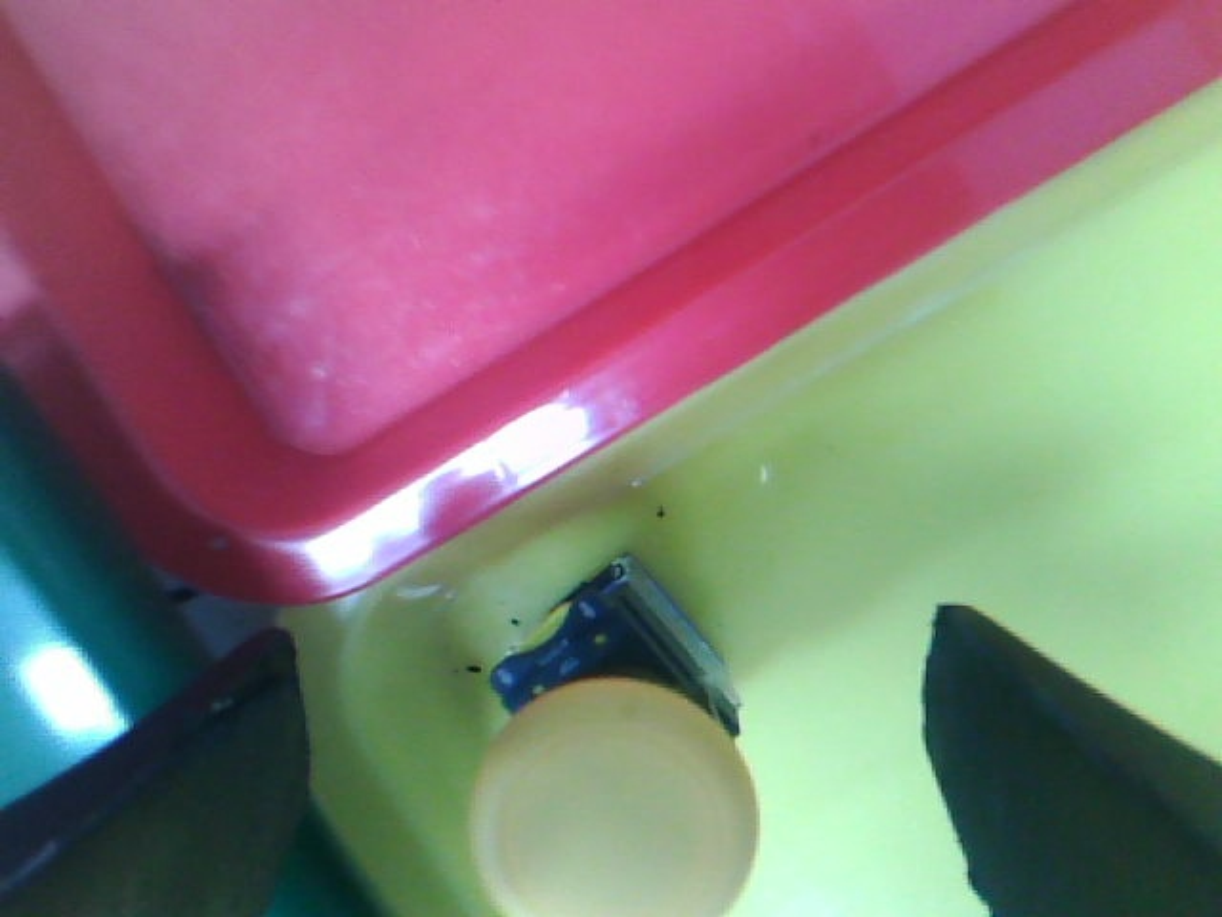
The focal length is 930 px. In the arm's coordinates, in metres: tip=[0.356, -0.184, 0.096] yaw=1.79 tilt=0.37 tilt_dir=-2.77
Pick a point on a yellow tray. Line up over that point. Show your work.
Yellow tray: at (993, 480)
Spot straight below the gripper: (623, 687)
Gap right in the image ≈ 0.072 m
Gap up in the image ≈ 0.022 m
Image right, in the arm's axes = (cos(yaw), sin(yaw)) = (cos(1.79), sin(1.79)) = (-0.217, 0.976)
Image up, in the arm's axes = (-sin(yaw), cos(yaw)) = (-0.976, -0.217)
Move = gap right × image right + gap up × image up = 0.072 × (-0.217, 0.976) + 0.022 × (-0.976, -0.217) = (-0.037, 0.065) m
Goal = tip + move = (0.356, -0.184) + (-0.037, 0.065) = (0.319, -0.119) m
Length of the move = √((-0.037)² + 0.065²) = 0.075 m
Lined up to begin with (within 0.02 m)? 0.075 ≥ 0.02, so no
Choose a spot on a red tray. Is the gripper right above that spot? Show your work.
Red tray: at (480, 213)
Spot straight below the gripper: (623, 687)
Gap right in the image ≈ -0.029 m
Gap up in the image ≈ 0.078 m
Image right, in the arm's axes = (cos(yaw), sin(yaw)) = (cos(1.79), sin(1.79)) = (-0.217, 0.976)
Image up, in the arm's axes = (-sin(yaw), cos(yaw)) = (-0.976, -0.217)
Move = gap right × image right + gap up × image up = -0.029 × (-0.217, 0.976) + 0.078 × (-0.976, -0.217) = (-0.070, -0.045) m
Goal = tip + move = (0.356, -0.184) + (-0.070, -0.045) = (0.286, -0.229) m
Length of the move = √((-0.070)² + (-0.045)²) = 0.083 m
Lined up (within 0.02 m)? 0.083 ≥ 0.02, so no
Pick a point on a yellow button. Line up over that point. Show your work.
Yellow button: at (615, 791)
Spot straight below the gripper: (623, 687)
Gap right in the image ≈ -0.001 m
Gap up in the image ≈ -0.013 m
Image right, in the arm's axes = (cos(yaw), sin(yaw)) = (cos(1.79), sin(1.79)) = (-0.217, 0.976)
Image up, in the arm's axes = (-sin(yaw), cos(yaw)) = (-0.976, -0.217)
Move = gap right × image right + gap up × image up = -0.001 × (-0.217, 0.976) + (-0.013) × (-0.976, -0.217) = (0.013, 0.002) m
Goal = tip + move = (0.356, -0.184) + (0.013, 0.002) = (0.369, -0.182) m
Length of the move = √(0.013² + 0.002²) = 0.013 m
Lined up to begin with (within 0.02 m)? 0.013 < 0.02, so yes
